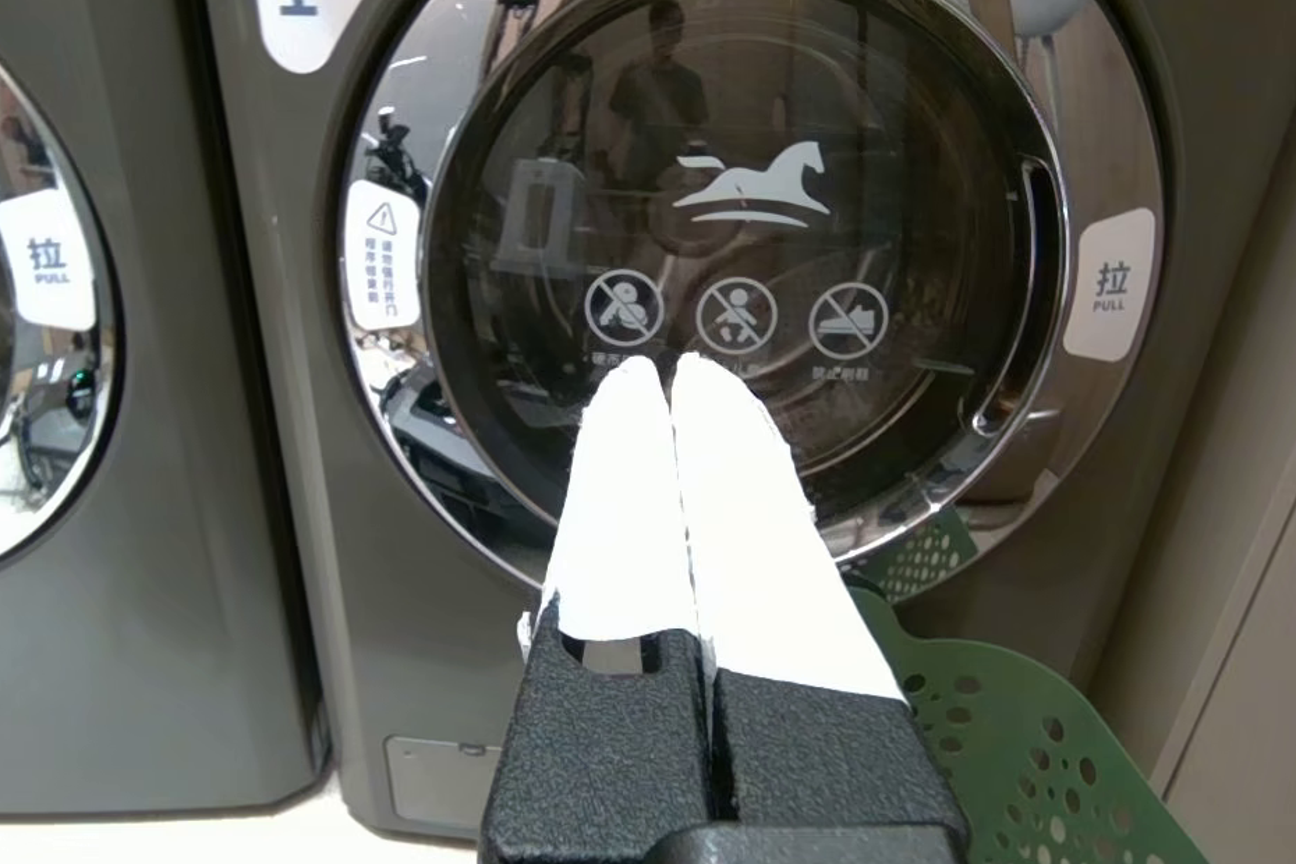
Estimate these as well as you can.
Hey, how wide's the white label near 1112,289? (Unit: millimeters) 48 mm
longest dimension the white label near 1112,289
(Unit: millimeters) 95 mm
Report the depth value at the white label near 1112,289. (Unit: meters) 0.582 m
